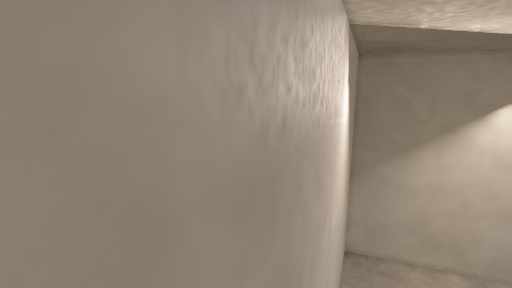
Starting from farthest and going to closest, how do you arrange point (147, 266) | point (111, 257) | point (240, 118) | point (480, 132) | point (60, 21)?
1. point (480, 132)
2. point (240, 118)
3. point (147, 266)
4. point (111, 257)
5. point (60, 21)

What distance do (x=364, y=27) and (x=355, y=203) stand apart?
280.3 centimetres

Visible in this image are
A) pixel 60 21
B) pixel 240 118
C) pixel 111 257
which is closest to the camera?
pixel 60 21

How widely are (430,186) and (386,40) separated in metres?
2.194

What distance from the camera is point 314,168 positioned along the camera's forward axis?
1.049 meters

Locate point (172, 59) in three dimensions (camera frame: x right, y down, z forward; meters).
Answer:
(-0.075, -0.076, 0.254)

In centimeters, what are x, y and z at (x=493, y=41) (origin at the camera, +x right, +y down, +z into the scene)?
(233.0, -100.6, 275.9)

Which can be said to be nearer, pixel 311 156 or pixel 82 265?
pixel 82 265

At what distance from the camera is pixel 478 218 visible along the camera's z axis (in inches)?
143.81

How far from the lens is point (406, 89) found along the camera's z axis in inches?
145.09

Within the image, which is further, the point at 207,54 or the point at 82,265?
the point at 207,54

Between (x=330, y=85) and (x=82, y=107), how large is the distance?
4.058 feet

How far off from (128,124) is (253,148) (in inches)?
10.28

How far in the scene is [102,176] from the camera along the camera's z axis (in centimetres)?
19.4

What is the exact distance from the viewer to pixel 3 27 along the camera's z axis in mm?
136

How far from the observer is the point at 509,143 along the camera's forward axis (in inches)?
133.50

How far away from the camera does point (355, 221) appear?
4.251m

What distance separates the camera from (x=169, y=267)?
27.2 cm

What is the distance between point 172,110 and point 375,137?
4067 millimetres

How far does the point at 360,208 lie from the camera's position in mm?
4188

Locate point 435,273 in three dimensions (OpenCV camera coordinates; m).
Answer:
(2.468, 1.781, 3.867)

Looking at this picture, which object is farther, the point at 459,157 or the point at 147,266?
the point at 459,157

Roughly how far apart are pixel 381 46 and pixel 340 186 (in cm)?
172.6
